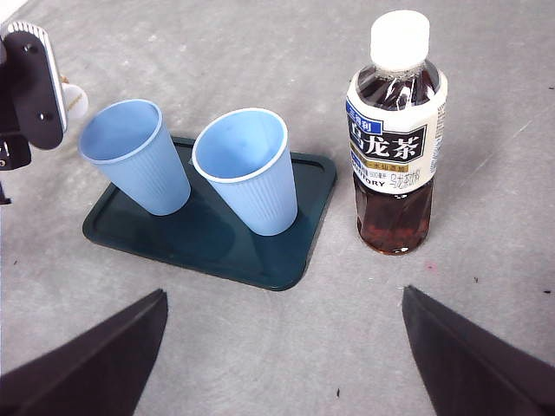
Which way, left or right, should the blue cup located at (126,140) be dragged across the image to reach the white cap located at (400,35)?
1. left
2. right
2
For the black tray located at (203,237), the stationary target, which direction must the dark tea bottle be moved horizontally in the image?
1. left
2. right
1
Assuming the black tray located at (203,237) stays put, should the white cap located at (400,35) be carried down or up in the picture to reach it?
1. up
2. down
2
